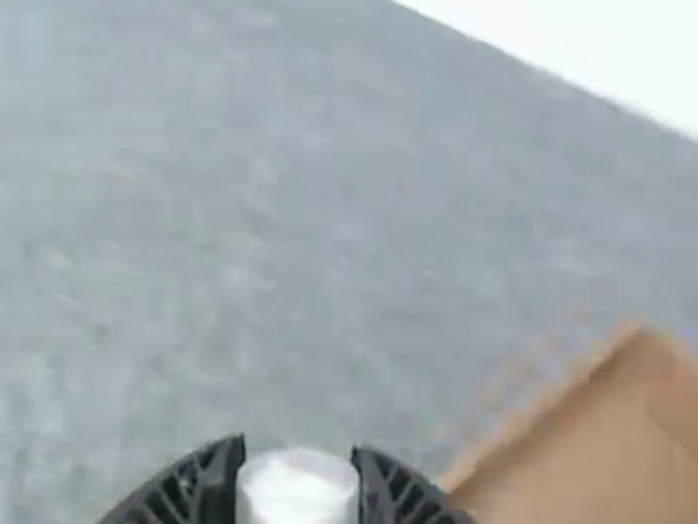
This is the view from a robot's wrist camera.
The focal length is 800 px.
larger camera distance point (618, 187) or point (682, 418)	point (618, 187)
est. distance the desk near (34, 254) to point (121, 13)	8.0 inches
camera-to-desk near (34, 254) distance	17.8 inches
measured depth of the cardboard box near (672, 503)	15.6 inches
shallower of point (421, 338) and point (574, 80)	point (421, 338)
